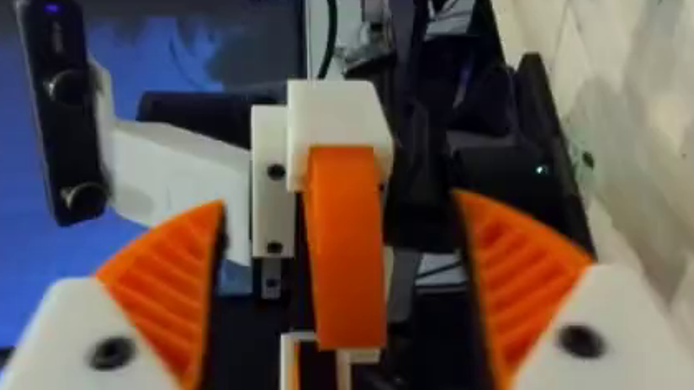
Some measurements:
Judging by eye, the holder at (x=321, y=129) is nineteen centimetres from the camera.
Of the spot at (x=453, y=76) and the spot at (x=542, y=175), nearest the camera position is the spot at (x=542, y=175).
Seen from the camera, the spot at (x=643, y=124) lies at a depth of thirty-one centimetres.
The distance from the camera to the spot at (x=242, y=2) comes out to two hundred ninety-three centimetres.
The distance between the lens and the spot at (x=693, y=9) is twenty-six centimetres.
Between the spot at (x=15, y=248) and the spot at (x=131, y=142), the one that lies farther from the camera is the spot at (x=15, y=248).
